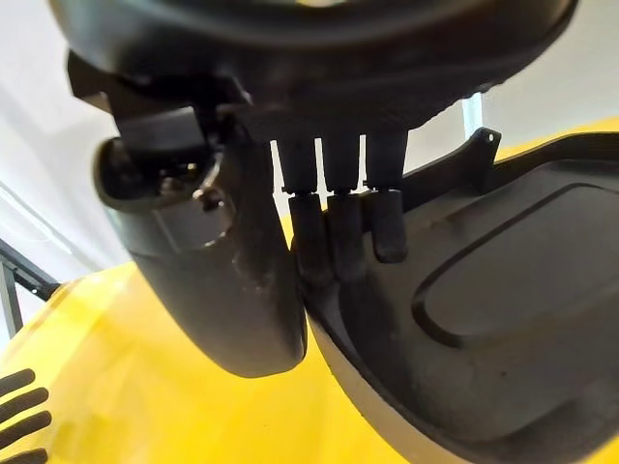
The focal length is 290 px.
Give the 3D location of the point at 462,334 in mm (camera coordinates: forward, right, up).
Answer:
(109, 57, -35)

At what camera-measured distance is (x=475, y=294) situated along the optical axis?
0.123 m

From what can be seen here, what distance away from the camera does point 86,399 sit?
0.993 ft

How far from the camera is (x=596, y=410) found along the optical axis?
0.272 feet

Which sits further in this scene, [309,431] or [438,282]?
[309,431]

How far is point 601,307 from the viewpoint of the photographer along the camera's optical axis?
11.2cm

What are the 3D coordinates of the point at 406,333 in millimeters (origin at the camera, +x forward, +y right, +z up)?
(110, 37, -35)

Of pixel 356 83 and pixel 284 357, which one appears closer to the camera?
pixel 356 83

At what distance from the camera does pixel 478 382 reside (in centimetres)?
9.5

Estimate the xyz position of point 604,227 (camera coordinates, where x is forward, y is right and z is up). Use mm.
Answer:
(147, 150, 7)

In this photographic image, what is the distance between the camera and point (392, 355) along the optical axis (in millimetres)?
103

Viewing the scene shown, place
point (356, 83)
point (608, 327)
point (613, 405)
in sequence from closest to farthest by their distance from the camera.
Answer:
1. point (356, 83)
2. point (613, 405)
3. point (608, 327)

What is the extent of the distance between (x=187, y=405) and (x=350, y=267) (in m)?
0.222

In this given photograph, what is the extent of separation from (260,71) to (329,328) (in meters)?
0.074

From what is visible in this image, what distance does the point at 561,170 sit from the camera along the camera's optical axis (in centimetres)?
19.4

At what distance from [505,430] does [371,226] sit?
0.073 m

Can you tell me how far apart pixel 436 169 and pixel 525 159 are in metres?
0.071

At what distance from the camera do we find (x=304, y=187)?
0.350 feet

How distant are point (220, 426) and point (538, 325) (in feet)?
0.702

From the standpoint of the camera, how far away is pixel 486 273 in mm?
132

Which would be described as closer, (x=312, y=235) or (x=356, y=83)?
(x=356, y=83)

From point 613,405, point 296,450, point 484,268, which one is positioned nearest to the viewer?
point 613,405

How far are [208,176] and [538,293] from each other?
13.6 cm
